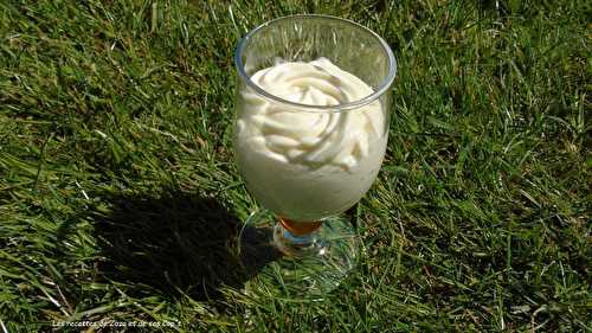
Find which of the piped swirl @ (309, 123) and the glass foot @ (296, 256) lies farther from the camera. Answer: glass foot
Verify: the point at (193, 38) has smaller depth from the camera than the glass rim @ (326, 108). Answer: no
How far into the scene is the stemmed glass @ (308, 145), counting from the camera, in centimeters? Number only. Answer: 51.0
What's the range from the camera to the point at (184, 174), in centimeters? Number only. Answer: 65.7
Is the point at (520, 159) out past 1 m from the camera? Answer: no
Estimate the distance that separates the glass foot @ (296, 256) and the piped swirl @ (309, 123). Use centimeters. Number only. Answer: 14.6
